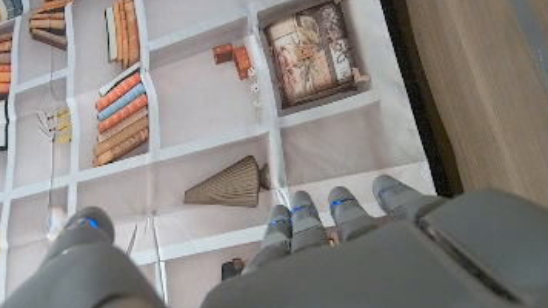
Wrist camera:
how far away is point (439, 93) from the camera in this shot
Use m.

0.463

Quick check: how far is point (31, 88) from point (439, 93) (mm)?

704

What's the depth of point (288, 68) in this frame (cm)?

53.4

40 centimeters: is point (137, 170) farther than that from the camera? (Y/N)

Y

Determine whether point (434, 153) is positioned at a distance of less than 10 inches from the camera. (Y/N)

N

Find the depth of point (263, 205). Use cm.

47.3

